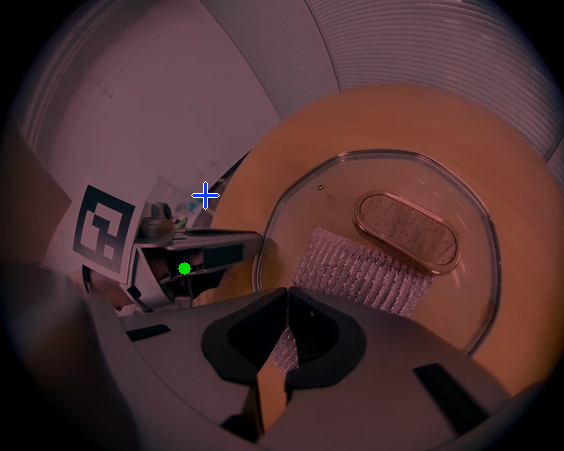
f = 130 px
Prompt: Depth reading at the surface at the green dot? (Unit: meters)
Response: 0.100

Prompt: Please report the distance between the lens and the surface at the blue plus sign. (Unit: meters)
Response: 1.908

